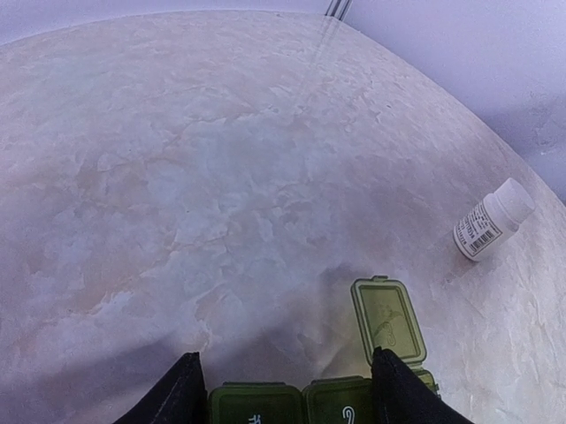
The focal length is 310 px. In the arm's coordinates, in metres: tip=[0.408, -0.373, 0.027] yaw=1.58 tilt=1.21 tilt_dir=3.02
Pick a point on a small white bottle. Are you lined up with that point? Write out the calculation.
Small white bottle: at (493, 220)
Spot straight below the gripper: (271, 377)
Gap right in the image ≈ 0.138 m
Gap up in the image ≈ 0.084 m
Image right, in the arm's axes = (cos(yaw), sin(yaw)) = (cos(1.58), sin(1.58)) = (-0.009, 1.000)
Image up, in the arm's axes = (-sin(yaw), cos(yaw)) = (-1.000, -0.009)
Move = gap right · image right + gap up · image up = 0.138 · (-0.009, 1.000) + 0.084 · (-1.000, -0.009) = (-0.085, 0.137) m
New position = tip + move = (0.408, -0.373) + (-0.085, 0.137) = (0.323, -0.236) m
Length of the move = √((-0.085)² + 0.137²) = 0.161 m
Lined up (within 0.02 m)? 0.161 ≥ 0.02, so no
